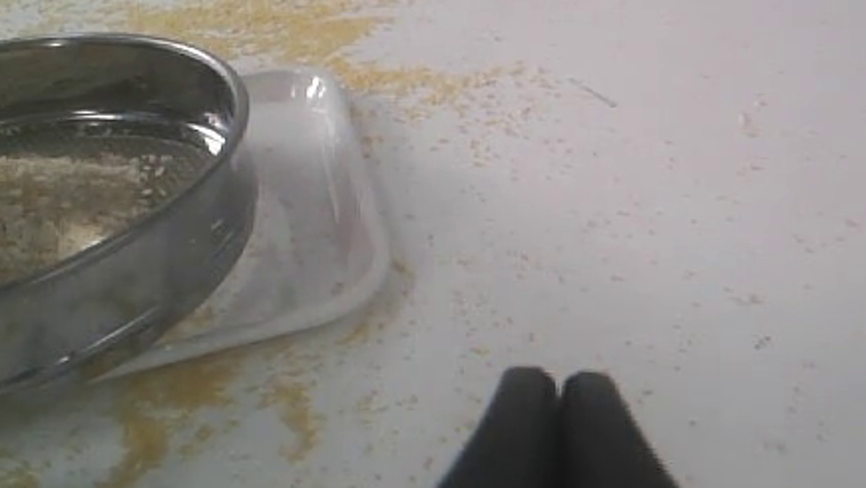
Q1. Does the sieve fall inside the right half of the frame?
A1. no

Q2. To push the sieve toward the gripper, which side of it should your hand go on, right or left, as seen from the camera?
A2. left

